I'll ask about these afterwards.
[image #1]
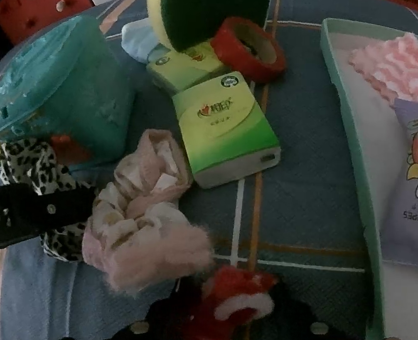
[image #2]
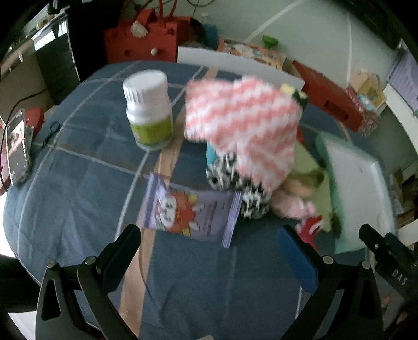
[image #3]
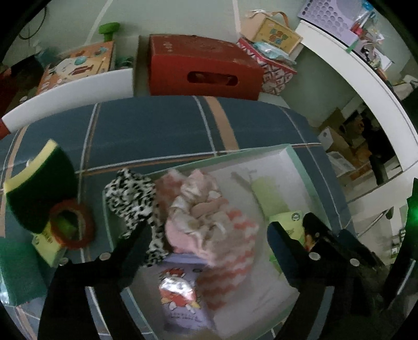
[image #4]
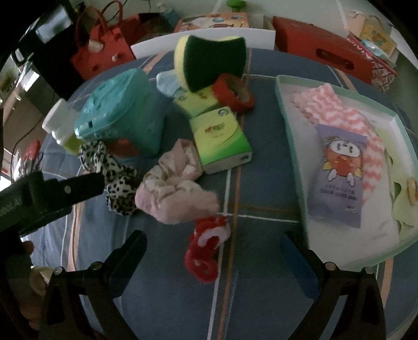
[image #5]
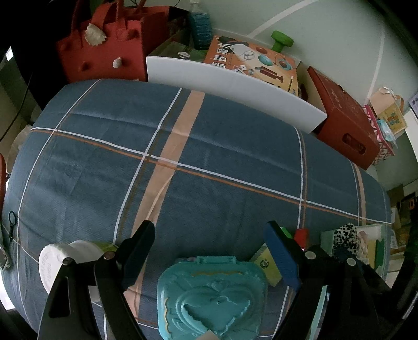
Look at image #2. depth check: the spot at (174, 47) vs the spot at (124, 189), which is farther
The spot at (174, 47)

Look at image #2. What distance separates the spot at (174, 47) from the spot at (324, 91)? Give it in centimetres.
59.2 centimetres

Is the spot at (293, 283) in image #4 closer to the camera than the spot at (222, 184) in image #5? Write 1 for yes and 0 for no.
1

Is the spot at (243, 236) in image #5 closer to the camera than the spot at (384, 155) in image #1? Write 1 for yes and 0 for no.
0

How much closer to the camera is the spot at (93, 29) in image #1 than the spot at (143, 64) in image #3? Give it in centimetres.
28.3 centimetres

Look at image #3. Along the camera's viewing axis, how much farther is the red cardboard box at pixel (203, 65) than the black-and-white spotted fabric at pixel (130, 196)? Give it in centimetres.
19.5 centimetres

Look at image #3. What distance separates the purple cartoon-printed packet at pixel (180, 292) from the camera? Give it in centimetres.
12.3 centimetres

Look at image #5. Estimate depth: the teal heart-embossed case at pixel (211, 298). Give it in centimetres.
8.7 centimetres

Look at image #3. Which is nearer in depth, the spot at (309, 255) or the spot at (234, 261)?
The spot at (309, 255)

